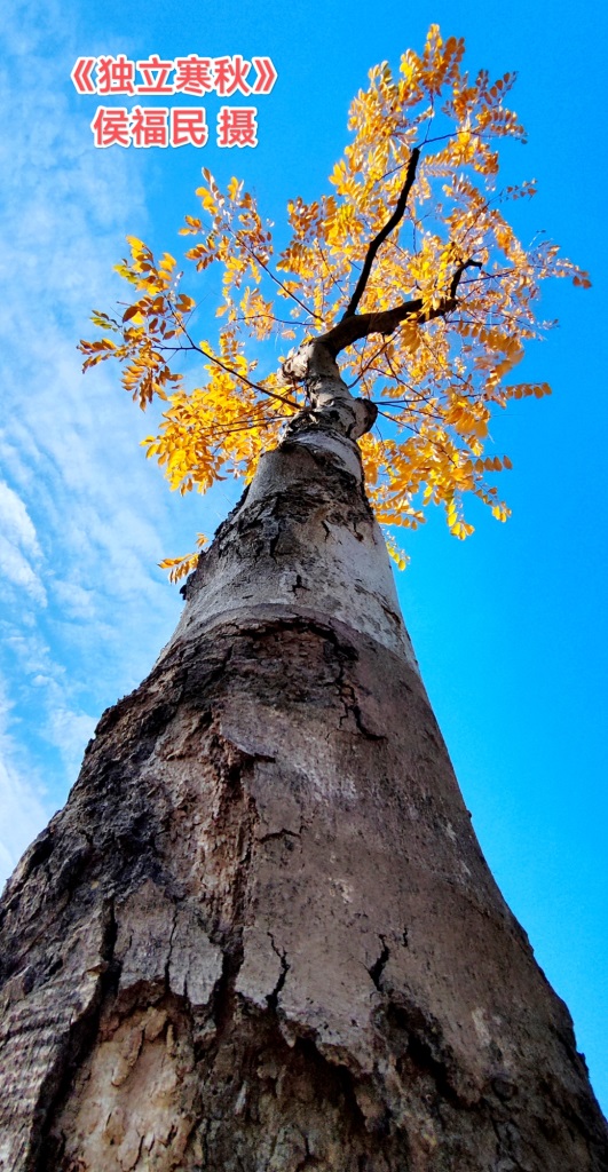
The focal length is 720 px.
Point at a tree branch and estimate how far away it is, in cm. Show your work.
Location: (384, 235)
Edges: (345, 321), (419, 148)
Span in pixels = √((419 - 345)² + (321 - 148)²) = 188 px
Physical span ≈ 65.0 cm
Depth = focal length × physical span / span in pixels = 720 × 65.0 / 188 = 248.9 cm
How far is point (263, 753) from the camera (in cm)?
84.5
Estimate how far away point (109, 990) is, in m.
0.71
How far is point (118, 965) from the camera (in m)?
0.72
